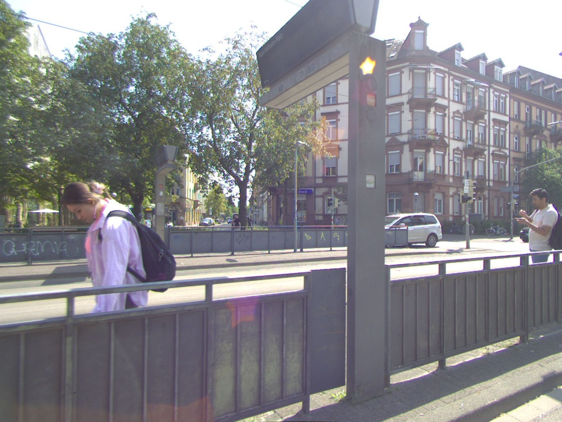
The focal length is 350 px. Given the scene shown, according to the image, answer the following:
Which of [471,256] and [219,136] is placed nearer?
[471,256]

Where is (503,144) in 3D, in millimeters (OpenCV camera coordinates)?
(25021, -7126, 37587)

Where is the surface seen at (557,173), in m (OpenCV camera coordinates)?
(28.54, -3.65, 34.15)

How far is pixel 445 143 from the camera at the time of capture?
32787 millimetres

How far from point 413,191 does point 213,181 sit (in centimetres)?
1667

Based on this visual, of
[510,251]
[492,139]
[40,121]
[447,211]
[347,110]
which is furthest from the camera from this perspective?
[492,139]

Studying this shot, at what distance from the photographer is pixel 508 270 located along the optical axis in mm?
9235

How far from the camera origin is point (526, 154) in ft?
129

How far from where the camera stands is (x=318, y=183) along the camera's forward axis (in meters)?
35.9

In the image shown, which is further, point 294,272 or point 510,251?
point 510,251

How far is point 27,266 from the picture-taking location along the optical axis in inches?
349

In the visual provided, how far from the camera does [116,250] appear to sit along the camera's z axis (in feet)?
7.27

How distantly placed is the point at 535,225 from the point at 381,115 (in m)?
3.95

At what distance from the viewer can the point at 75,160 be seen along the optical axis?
63.1 feet

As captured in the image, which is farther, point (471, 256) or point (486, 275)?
point (471, 256)

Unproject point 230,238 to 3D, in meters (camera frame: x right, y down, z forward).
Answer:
(-1.77, 0.94, 12.33)

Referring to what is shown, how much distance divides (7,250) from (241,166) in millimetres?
15522

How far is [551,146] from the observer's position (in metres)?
43.5

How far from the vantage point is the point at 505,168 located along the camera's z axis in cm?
3801

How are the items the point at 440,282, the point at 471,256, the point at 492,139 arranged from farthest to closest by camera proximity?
the point at 492,139, the point at 471,256, the point at 440,282

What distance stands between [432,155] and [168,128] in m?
24.8

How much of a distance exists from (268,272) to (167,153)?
14.1 ft

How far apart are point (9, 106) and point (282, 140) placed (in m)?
13.9
